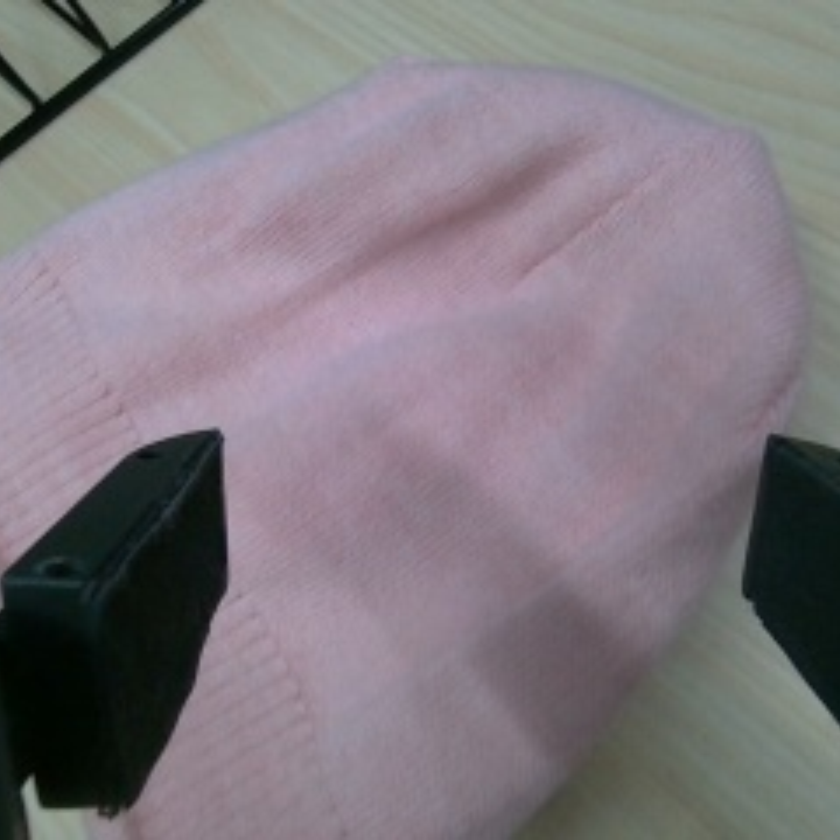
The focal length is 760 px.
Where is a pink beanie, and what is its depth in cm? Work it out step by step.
Position in the image: (456, 288)
Endpoints: (259, 130), (559, 778)
Size in pixels = √((559 − 259)² + (778 − 130)²) = 714 px
Real size ≈ 16.2 cm
Distance = focal length × real size ÷ size in pixels = 760 × 16.2 ÷ 714 = 17.2 cm
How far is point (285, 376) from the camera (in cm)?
18.5
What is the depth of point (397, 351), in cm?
17.6
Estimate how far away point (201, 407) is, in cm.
18.6
